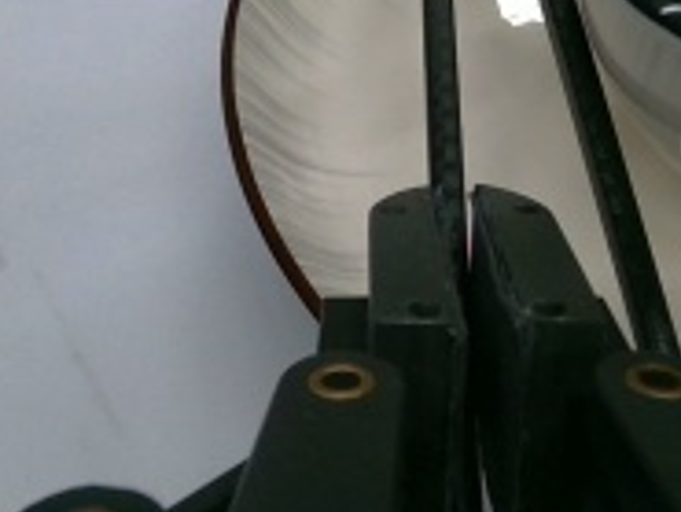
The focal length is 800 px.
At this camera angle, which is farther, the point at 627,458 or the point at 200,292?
the point at 200,292

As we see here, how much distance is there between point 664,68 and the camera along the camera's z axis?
3.95 inches

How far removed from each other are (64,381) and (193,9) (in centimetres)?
9.2

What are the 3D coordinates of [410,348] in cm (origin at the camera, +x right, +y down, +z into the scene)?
(0.6, 0.8, 7.4)

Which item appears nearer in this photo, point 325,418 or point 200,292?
point 325,418

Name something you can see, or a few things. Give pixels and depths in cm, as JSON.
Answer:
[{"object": "saucer", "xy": [329, 64], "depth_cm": 15.6}]

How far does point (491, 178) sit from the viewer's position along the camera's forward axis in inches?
6.03

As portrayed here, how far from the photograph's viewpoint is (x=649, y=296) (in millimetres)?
90

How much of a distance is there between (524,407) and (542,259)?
0.054ft

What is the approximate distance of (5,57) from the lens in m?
0.180

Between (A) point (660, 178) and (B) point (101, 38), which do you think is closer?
(A) point (660, 178)

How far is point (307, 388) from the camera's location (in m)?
0.068

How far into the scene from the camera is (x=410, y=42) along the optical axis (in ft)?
0.551

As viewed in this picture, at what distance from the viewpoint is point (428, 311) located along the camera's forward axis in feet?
0.249

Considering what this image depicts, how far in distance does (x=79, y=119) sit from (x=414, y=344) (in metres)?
0.122

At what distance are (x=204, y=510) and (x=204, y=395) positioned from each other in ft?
0.252

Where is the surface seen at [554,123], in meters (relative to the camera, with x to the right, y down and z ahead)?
(0.044, -0.027, 0.161)

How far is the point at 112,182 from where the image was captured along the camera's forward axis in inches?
6.42
